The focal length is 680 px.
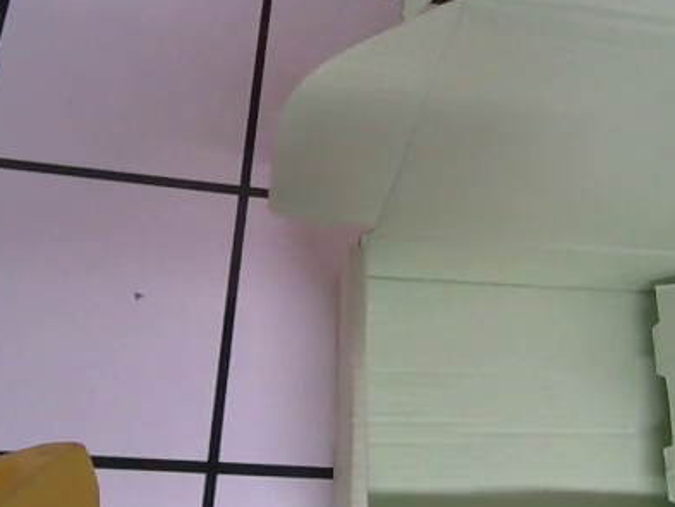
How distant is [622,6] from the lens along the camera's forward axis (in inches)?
4.86

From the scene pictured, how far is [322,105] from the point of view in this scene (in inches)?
5.86

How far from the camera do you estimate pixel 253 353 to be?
247mm

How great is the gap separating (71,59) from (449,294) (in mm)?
172

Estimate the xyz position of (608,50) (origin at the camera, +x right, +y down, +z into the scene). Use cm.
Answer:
(5.6, -4.2, 13.5)

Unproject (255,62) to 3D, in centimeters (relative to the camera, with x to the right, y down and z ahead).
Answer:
(-3.3, -7.8, 27.7)

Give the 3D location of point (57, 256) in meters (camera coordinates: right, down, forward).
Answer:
(-0.098, 0.001, 0.246)

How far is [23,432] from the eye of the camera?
0.230m

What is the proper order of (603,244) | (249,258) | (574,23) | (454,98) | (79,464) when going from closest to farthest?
(79,464)
(574,23)
(454,98)
(603,244)
(249,258)

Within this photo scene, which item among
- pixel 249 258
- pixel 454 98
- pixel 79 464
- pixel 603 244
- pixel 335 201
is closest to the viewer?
pixel 79 464

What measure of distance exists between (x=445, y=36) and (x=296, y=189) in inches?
2.61

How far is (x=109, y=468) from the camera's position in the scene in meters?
0.231

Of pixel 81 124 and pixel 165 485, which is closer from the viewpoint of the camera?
pixel 165 485

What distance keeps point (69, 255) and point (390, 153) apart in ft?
0.446

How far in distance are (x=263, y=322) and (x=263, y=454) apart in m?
0.046

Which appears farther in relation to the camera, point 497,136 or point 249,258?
point 249,258

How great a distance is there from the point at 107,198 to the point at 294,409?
0.103m

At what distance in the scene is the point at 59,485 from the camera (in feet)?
0.290

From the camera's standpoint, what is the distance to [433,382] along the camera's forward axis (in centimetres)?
25.3

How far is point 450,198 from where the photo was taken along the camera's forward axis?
0.191m

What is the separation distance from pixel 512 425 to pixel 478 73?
0.511 ft

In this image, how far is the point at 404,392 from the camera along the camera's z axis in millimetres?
250

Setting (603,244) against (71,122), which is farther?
(71,122)
